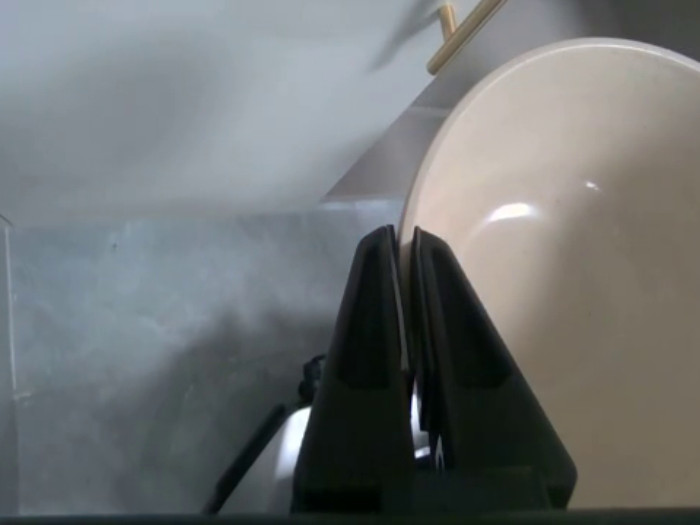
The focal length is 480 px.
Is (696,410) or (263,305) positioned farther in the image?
(263,305)

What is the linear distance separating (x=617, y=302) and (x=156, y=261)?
0.71 metres

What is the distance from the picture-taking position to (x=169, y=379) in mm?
759

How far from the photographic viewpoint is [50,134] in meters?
0.38

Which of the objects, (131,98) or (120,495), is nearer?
(131,98)

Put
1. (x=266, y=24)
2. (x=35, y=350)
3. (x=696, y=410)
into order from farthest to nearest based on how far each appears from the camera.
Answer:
(x=35, y=350) > (x=266, y=24) > (x=696, y=410)

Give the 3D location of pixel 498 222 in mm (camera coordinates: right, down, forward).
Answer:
(57, -15, 181)

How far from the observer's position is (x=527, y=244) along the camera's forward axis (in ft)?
0.60

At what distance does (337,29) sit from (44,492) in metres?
0.76

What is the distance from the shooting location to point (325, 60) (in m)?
0.33

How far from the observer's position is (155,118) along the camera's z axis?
37.9cm

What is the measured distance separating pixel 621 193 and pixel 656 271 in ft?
0.11

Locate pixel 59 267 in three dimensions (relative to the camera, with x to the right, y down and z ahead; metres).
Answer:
(-0.426, 0.008, 0.711)

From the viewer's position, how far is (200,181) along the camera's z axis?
542mm

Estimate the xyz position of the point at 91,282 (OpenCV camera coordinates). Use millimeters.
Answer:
(-387, 30, 726)

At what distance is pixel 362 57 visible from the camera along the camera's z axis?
34.0 cm

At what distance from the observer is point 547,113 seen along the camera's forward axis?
161 mm

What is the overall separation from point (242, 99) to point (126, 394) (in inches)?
21.77

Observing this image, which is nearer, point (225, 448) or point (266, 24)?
point (266, 24)

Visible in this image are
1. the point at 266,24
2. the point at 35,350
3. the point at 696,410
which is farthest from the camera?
the point at 35,350

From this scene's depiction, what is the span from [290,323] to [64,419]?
36.4cm

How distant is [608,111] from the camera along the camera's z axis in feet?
0.54

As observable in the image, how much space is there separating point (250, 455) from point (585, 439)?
0.48 metres
